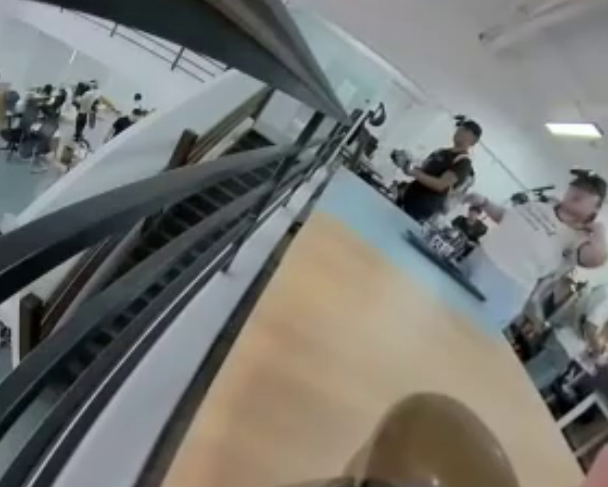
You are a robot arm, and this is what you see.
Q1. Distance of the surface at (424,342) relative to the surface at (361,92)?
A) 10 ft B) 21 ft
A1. B

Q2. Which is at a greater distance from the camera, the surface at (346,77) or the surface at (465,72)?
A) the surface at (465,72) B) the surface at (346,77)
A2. B

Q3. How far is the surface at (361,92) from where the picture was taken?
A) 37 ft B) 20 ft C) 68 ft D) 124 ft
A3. B

